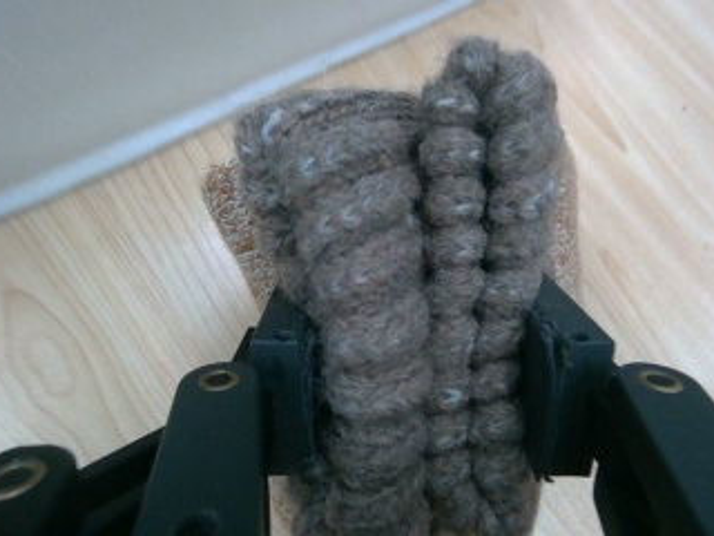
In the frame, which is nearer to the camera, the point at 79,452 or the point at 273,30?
the point at 79,452

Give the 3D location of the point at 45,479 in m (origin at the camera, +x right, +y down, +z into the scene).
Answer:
(-0.035, 0.024, 0.055)

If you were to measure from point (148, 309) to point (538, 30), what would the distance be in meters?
0.25

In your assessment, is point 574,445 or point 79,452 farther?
point 79,452

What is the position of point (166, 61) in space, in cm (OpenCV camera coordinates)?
(-6.8, -7.4, 17.5)

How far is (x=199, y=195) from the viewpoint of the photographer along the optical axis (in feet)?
0.68

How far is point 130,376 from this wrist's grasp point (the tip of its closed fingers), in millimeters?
122

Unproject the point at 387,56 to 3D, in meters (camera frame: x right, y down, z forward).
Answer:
(0.015, -0.106, 0.244)

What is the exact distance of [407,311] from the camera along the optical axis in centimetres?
7.6

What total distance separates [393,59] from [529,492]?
0.708 feet

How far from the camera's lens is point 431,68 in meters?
0.25

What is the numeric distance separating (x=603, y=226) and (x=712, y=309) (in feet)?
0.22

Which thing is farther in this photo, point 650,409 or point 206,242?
point 206,242

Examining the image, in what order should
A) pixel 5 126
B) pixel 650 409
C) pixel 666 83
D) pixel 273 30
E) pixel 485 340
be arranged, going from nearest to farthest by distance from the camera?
pixel 650 409
pixel 485 340
pixel 5 126
pixel 273 30
pixel 666 83

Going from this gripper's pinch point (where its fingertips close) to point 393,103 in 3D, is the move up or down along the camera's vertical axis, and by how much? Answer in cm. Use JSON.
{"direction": "up", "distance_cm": 3.5}

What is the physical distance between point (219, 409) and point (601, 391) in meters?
0.06

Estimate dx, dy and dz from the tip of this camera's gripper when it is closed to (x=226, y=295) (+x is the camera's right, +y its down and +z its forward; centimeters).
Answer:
(-6.4, 0.5, 8.3)

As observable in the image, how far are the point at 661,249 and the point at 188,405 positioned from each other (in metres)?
0.25

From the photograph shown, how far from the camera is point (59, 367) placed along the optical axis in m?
0.18

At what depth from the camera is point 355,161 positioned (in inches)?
3.02

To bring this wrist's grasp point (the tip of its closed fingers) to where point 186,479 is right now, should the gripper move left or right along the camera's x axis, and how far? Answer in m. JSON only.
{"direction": "left", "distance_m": 0.030}

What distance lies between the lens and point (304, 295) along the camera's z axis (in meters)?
0.08

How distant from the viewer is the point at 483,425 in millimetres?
82

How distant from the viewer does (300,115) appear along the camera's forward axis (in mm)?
79

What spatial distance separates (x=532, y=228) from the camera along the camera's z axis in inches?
3.19

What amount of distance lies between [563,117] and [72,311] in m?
0.24

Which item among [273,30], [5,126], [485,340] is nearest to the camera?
[485,340]
